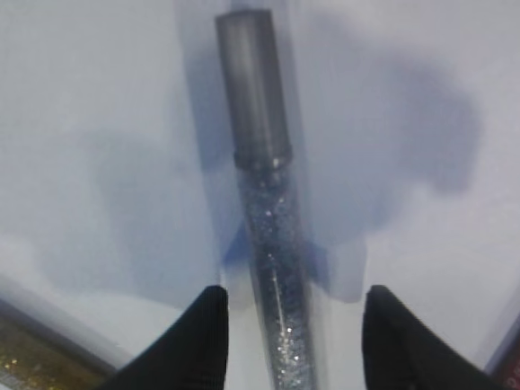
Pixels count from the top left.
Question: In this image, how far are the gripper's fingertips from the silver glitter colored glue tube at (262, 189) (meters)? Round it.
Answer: I estimate 0.04 m.

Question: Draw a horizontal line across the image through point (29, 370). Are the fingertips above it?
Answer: Yes.

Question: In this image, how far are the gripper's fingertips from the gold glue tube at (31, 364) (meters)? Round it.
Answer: I estimate 0.07 m.

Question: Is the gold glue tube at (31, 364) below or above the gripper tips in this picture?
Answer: In the picture, the gold glue tube at (31, 364) is below the gripper tips.

